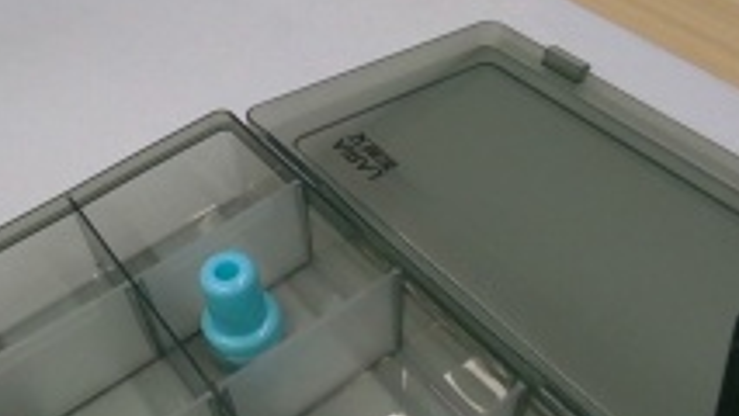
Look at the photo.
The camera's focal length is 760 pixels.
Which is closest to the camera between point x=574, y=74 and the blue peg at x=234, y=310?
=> The blue peg at x=234, y=310.
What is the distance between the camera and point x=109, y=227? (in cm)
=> 25.8cm.
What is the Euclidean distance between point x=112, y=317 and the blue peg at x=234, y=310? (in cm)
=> 3.8cm.
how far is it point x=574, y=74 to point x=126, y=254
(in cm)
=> 19.6cm.
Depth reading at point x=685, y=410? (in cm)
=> 22.7cm.
